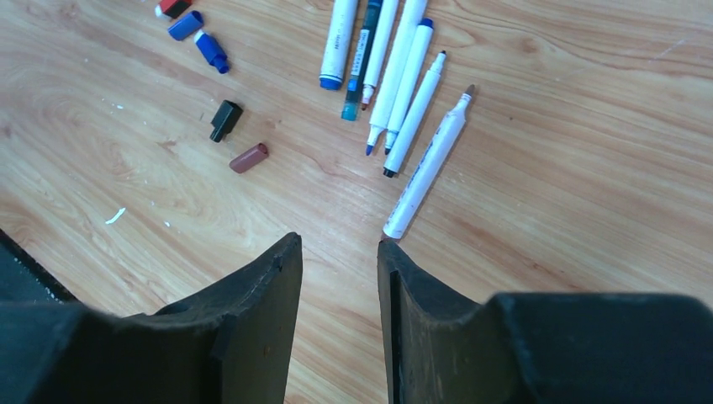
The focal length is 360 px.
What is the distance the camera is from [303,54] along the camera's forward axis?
0.869 ft

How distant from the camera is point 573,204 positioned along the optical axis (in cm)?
20.3

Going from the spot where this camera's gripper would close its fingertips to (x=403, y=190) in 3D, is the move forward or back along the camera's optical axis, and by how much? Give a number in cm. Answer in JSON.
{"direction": "forward", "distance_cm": 9.1}

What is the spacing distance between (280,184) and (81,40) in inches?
10.96

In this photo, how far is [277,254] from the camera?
11.6cm

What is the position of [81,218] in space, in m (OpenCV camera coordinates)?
(-0.284, 0.019, 0.375)

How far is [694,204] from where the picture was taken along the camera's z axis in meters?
0.182

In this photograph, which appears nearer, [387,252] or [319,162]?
[387,252]

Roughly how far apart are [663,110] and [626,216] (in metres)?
0.057

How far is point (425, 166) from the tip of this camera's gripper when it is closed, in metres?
0.099

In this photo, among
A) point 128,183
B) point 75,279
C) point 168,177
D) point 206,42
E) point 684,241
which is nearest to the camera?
point 684,241

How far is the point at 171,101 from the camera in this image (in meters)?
0.318

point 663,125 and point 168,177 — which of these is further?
point 168,177

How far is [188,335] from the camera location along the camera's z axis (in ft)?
0.158

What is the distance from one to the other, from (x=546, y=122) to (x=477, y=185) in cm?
5.2

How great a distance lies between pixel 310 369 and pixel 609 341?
275 mm

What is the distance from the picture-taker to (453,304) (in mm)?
77

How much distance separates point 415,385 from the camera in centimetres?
6.8

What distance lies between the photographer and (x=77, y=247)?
38.0 cm

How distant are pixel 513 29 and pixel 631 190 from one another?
0.367ft

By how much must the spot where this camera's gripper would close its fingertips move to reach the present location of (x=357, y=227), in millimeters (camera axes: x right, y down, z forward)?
(9, 1, 105)

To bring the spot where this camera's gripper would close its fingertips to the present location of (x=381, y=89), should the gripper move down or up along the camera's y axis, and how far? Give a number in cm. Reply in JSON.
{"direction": "up", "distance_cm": 8.9}

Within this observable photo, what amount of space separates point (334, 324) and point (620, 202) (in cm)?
19.6

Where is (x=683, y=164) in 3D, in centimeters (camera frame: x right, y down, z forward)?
(16.9, -1.8, 18.3)

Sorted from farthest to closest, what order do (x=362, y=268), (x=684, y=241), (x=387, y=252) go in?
1. (x=362, y=268)
2. (x=684, y=241)
3. (x=387, y=252)

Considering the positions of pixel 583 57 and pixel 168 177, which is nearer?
pixel 583 57

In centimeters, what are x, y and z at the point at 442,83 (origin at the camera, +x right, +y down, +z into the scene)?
(5.7, -7.3, 22.7)
